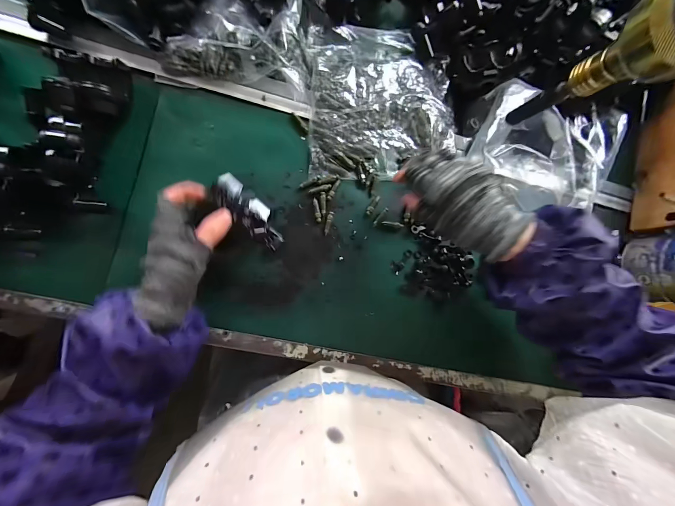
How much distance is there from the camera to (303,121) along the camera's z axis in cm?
35.3

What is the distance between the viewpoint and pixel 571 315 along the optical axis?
0.812ft

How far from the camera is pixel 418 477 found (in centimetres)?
18.9

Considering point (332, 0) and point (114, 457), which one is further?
point (332, 0)

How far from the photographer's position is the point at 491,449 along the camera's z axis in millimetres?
228

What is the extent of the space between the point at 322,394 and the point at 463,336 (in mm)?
211

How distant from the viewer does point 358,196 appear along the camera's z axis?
361mm

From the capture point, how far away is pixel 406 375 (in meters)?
0.358

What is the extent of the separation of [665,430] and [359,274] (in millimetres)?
272

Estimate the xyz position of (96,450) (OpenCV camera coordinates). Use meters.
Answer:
(-0.192, 0.158, 0.229)

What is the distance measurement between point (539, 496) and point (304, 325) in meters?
0.245

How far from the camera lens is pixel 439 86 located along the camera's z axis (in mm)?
381

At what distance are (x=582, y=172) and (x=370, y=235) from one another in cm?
31.9

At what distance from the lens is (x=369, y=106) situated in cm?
35.1

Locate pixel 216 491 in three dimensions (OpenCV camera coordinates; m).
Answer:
(-0.079, 0.156, 0.188)

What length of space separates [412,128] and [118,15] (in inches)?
13.42

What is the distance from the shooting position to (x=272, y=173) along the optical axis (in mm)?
348

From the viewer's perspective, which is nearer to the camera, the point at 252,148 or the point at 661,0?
the point at 661,0

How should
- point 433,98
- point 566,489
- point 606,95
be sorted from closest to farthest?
1. point 566,489
2. point 433,98
3. point 606,95

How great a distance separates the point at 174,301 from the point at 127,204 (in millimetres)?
153

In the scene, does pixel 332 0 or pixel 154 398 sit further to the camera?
pixel 332 0

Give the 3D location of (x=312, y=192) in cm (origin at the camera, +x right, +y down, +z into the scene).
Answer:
(-3.0, -7.3, 34.7)

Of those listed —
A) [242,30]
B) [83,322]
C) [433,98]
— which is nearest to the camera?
[83,322]
